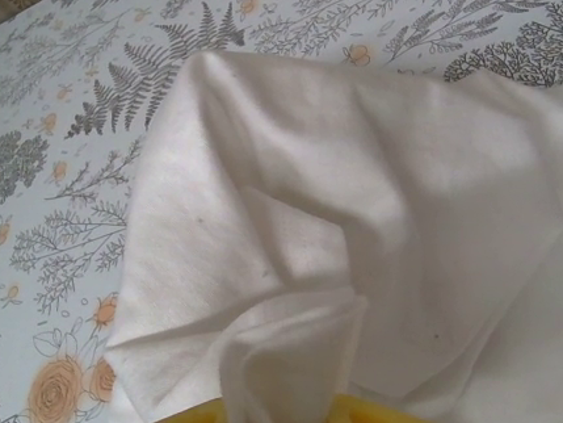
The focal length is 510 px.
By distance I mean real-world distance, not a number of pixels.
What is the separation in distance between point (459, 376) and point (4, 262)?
1.029 feet

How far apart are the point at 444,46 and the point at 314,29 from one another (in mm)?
85

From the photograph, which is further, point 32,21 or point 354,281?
point 32,21

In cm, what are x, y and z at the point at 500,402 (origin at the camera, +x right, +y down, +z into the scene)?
(7.8, 6.8, 18.1)

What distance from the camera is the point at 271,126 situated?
17.5 centimetres

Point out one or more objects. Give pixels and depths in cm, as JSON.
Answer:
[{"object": "cream t-shirt", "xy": [377, 197], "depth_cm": 17.2}]

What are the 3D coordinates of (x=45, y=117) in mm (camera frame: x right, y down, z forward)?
(-192, -76, 413)

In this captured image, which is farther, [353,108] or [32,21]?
[32,21]

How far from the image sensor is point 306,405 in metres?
0.084

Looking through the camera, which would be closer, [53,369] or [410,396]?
[410,396]

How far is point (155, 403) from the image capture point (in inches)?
5.13

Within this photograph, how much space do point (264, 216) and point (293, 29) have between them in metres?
0.203

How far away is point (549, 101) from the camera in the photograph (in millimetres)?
223

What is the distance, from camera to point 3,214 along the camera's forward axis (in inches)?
15.01

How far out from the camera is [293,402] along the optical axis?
0.083 metres

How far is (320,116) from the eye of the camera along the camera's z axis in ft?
0.594

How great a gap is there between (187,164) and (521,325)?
0.135 metres

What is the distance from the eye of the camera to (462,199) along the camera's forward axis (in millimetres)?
191
